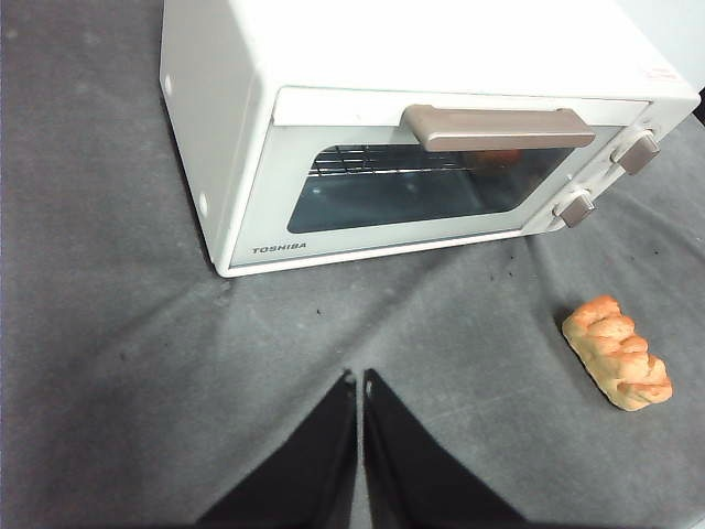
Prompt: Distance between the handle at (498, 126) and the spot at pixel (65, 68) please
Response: The direct distance between the handle at (498, 126) and the spot at pixel (65, 68) works out to 39.0 centimeters.

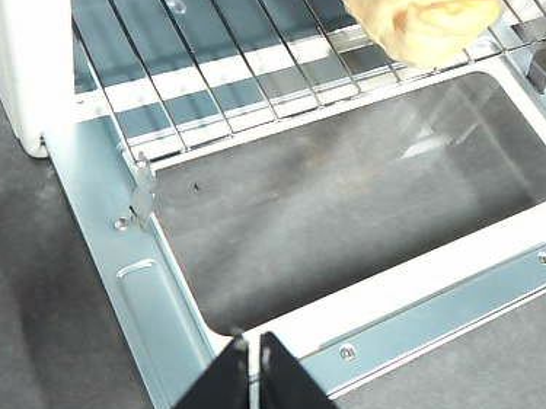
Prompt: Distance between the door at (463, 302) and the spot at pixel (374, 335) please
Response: The direct distance between the door at (463, 302) and the spot at pixel (374, 335) works out to 4.9 centimeters.

